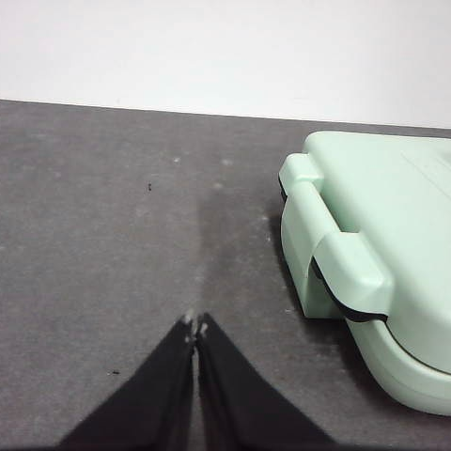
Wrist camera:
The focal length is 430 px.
Question: How far must the arm move sideways so the gripper is aligned with the grill plate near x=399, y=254?
Answer: 0.108 m to the right

Question: The grill plate: how far in front of the fingers, along the direction the hand points?
Answer: Approximately 0.104 m

